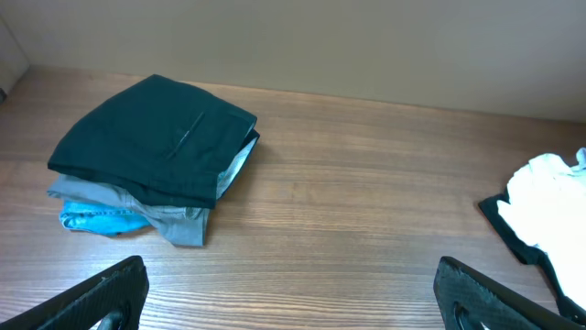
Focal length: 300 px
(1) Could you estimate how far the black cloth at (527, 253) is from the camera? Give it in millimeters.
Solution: 590
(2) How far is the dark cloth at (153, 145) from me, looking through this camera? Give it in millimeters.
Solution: 504
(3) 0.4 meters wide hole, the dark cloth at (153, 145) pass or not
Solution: yes
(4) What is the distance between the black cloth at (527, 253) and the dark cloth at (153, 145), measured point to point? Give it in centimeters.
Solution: 74.5
